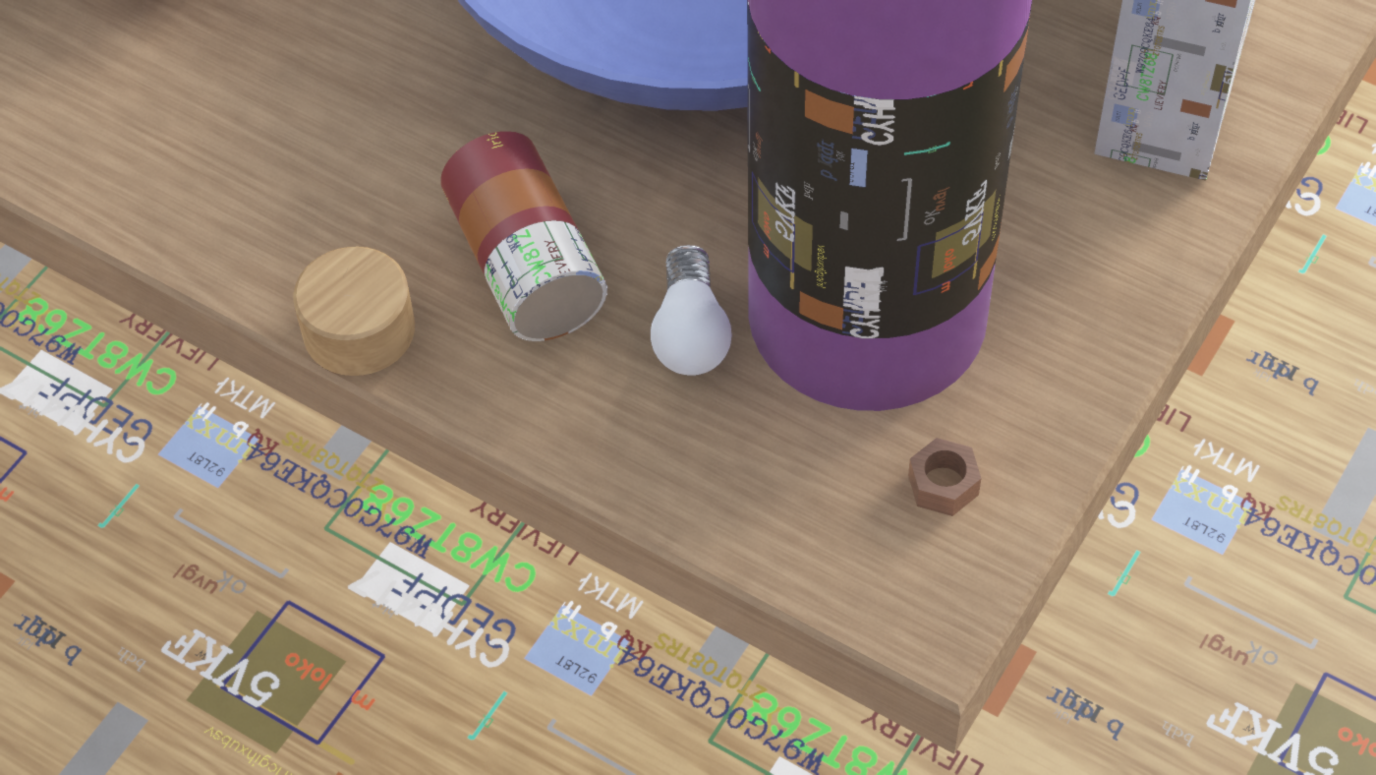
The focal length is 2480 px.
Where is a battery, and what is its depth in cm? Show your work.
Pixel: (523, 236)
Endpoints: (474, 139), (571, 332)
Span in the image = √((571 − 474)² + (332 − 139)²) = 216 px
Physical span ≈ 6.9 cm
Distance from the camera = focal length × physical span ÷ span in the image = 2480 × 6.9 ÷ 216 = 79.2 cm
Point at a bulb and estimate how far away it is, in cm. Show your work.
Pixel: (690, 316)
Endpoints: (652, 322), (716, 301)
Span in the image = √((716 − 652)² + (322 − 301)²) = 67 px
Physical span ≈ 2.1 cm
Distance from the camera = focal length × physical span ÷ span in the image = 2480 × 2.1 ÷ 67 = 77.7 cm
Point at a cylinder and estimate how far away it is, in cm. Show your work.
Pixel: (354, 311)
Endpoints: (341, 248), (366, 374)
Span in the image = √((366 − 341)² + (374 − 248)²) = 128 px
Physical span ≈ 4.1 cm
Distance from the camera = focal length × physical span ÷ span in the image = 2480 × 4.1 ÷ 128 = 79.4 cm
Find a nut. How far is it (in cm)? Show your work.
Pixel: (948, 459)
Endpoints: (910, 467), (979, 486)
Span in the image = √((979 − 910)² + (486 − 467)²) = 72 px
Physical span ≈ 2.1 cm
Distance from the camera = focal length × physical span ÷ span in the image = 2480 × 2.1 ÷ 72 = 72.3 cm
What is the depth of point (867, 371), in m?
0.75
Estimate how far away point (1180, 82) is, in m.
0.78
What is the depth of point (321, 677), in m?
1.43
